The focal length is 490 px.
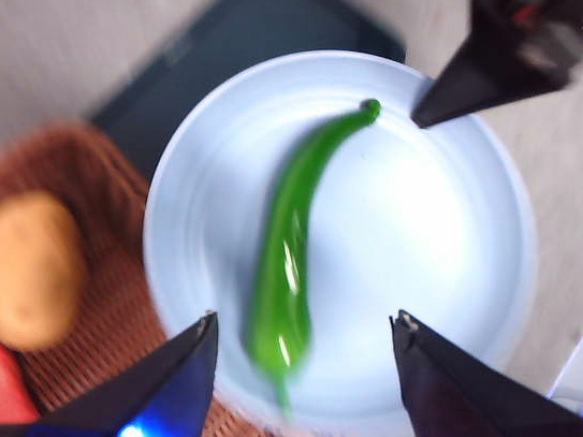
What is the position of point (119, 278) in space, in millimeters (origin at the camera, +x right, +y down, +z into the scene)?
(-121, 43, 349)

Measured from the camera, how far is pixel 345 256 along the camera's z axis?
277mm

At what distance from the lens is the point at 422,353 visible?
103mm

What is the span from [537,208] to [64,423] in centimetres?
39.7

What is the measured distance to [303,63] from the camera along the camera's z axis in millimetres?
249

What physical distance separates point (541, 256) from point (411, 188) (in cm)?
17.1

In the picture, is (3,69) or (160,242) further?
(3,69)

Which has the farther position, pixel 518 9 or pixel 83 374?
pixel 83 374

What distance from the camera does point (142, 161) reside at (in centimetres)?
38.0

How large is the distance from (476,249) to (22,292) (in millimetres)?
263

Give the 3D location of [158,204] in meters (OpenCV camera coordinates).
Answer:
(-0.063, -0.007, 0.234)

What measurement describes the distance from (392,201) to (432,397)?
7.54 inches

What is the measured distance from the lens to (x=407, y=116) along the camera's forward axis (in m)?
0.261

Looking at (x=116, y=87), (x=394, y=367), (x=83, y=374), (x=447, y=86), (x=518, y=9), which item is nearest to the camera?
(x=518, y=9)

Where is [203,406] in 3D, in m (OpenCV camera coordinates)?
(-0.020, 0.043, 0.112)

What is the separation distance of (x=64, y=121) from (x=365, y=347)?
28.7 cm

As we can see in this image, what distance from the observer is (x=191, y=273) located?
0.801 ft

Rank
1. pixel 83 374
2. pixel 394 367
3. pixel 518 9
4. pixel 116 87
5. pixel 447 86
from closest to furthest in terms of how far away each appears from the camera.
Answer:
pixel 518 9 → pixel 447 86 → pixel 394 367 → pixel 83 374 → pixel 116 87

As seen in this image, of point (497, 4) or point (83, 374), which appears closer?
point (497, 4)

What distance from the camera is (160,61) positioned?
0.408m

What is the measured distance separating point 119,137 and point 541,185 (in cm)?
34.3

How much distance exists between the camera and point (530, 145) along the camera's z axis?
411 millimetres

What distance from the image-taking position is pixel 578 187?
402 mm
